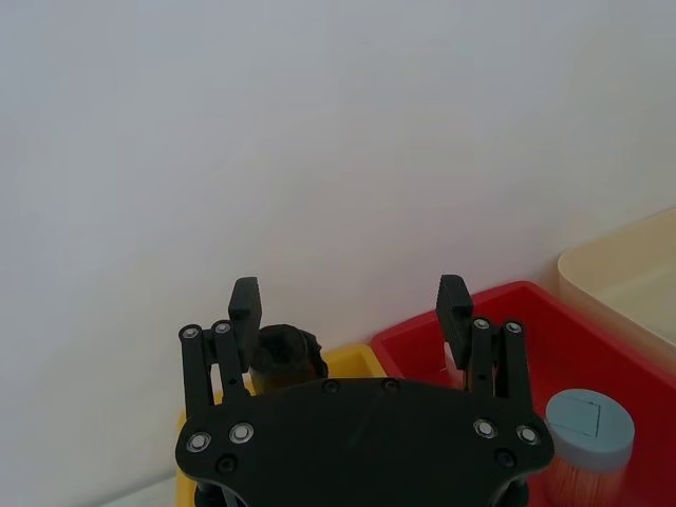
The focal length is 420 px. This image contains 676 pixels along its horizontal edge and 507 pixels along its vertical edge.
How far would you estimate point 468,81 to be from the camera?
0.34 metres

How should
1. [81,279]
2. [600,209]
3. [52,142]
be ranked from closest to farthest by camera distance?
[52,142], [81,279], [600,209]

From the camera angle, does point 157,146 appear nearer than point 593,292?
Yes

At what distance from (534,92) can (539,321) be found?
216 millimetres

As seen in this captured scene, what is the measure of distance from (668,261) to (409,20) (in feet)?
1.38

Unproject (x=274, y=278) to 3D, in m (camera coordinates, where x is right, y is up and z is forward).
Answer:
(-0.051, -0.019, 0.337)

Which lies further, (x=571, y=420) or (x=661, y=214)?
(x=661, y=214)

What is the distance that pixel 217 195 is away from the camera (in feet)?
0.98

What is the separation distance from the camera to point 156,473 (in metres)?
0.40

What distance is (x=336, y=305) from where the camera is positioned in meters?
0.37

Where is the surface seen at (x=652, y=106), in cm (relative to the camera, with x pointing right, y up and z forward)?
(32.7, 15.5, 42.7)

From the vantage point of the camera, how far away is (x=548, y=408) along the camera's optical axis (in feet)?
0.91

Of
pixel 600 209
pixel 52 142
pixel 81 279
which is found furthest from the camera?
pixel 600 209

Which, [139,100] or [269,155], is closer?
[139,100]

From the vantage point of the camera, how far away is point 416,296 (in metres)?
0.40

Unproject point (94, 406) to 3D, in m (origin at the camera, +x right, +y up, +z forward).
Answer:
(-0.201, -0.125, 0.341)

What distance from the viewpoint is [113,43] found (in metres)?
0.25

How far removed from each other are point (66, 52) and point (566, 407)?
383mm

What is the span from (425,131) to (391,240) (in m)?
0.10

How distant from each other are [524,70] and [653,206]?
26.7 centimetres

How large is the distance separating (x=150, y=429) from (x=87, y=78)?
0.954ft

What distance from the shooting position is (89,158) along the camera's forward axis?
0.26 m

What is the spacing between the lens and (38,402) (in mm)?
323
